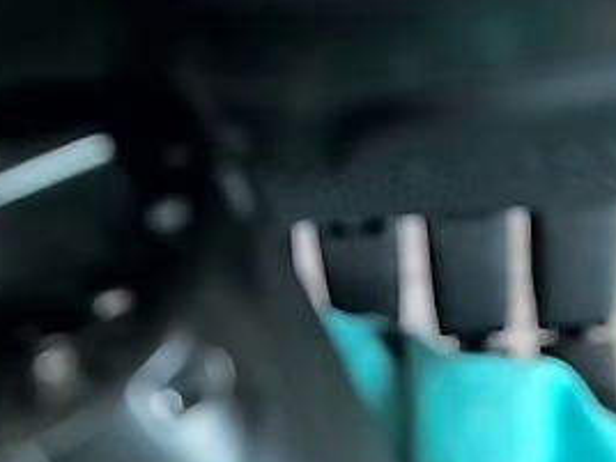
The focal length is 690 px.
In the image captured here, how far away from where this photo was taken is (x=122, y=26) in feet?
0.186

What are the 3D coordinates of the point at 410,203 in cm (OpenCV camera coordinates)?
(1.2, -0.3, 8.3)

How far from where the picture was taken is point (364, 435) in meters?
0.079

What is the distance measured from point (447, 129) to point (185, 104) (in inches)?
0.90

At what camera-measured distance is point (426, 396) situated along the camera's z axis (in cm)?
12.2

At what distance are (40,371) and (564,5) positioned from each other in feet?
0.167

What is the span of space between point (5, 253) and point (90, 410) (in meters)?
0.016

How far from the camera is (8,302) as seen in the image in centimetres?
6.6

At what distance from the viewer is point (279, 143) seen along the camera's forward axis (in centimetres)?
6.5

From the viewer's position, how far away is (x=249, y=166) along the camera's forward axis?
0.223ft

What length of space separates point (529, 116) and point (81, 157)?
3.8 cm

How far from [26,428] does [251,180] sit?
0.028 metres

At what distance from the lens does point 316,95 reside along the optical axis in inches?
2.35

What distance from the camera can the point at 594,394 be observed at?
5.33 inches

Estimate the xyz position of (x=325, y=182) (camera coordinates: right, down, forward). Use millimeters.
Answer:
(2, -5, 76)

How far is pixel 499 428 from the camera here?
112 millimetres

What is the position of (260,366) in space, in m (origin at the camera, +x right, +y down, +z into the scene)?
(-0.004, 0.012, 0.063)
